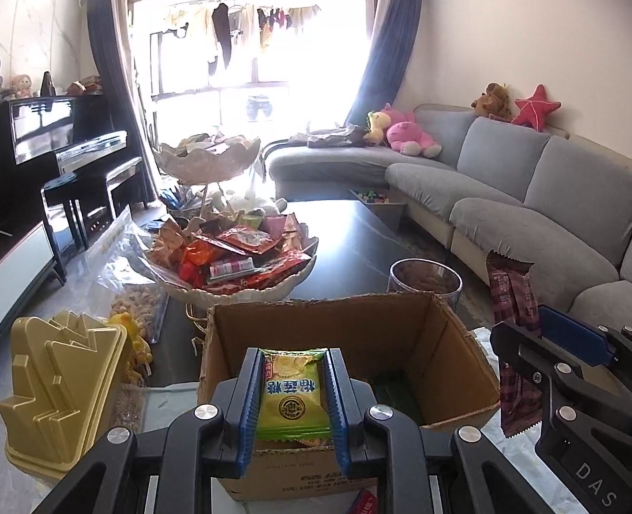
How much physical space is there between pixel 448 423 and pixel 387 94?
286.9 cm

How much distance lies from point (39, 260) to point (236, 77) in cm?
338.0

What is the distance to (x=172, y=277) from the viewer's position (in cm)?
40.2

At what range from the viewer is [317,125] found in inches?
135.74

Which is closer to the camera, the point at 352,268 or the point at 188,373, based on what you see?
the point at 188,373

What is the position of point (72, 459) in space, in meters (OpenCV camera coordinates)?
(-0.201, 0.165, 0.138)

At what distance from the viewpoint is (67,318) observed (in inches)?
9.04

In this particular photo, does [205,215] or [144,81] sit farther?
[144,81]

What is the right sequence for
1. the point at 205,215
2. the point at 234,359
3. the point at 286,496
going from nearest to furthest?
the point at 286,496 < the point at 234,359 < the point at 205,215

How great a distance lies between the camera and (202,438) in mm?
62

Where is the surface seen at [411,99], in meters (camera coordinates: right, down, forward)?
(0.962, -1.560, 2.520)

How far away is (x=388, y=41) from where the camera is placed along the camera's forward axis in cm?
214.0

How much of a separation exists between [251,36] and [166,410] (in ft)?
10.957

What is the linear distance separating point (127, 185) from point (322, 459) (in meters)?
2.406

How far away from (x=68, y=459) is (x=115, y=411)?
0.093m

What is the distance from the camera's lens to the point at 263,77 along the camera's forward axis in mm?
3403

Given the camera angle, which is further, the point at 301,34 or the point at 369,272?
the point at 301,34

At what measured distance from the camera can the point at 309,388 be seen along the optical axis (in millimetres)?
103

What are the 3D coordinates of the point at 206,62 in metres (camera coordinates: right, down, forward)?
(-1.224, -2.339, 2.785)

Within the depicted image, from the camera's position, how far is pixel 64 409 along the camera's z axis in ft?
0.540

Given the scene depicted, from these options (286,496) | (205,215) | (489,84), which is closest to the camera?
(286,496)

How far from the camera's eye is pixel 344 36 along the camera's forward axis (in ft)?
9.328

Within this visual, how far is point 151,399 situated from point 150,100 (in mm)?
4076
